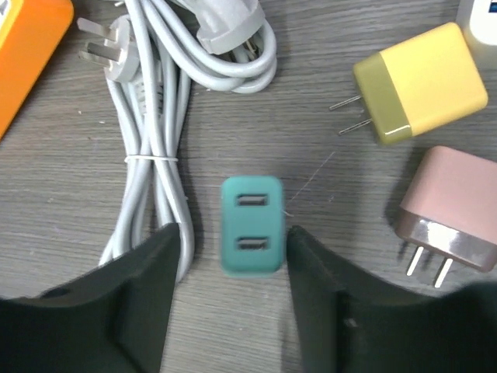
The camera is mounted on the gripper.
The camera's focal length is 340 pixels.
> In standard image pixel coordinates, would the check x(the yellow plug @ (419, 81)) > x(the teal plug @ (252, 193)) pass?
yes
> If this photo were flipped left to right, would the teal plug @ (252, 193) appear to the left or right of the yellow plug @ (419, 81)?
right
